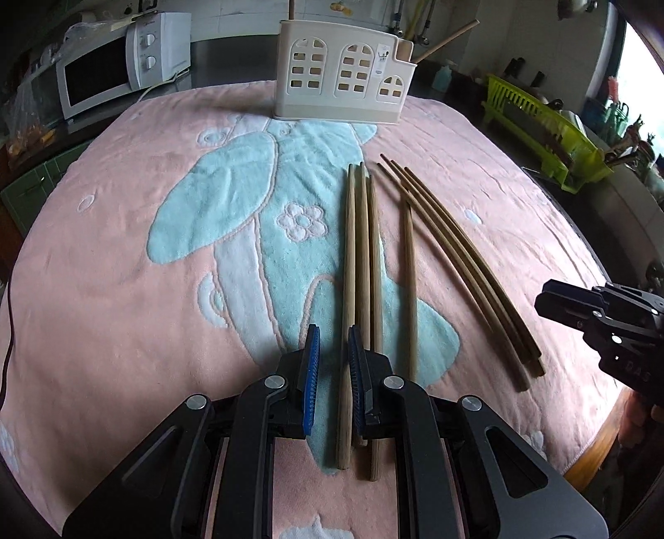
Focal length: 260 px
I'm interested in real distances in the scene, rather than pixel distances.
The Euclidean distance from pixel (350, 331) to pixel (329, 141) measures 23.2 centimetres.
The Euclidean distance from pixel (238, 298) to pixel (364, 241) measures 9.4 centimetres.
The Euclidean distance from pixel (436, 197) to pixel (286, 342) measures 20.0 centimetres.
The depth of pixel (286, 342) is 13.3 centimetres.
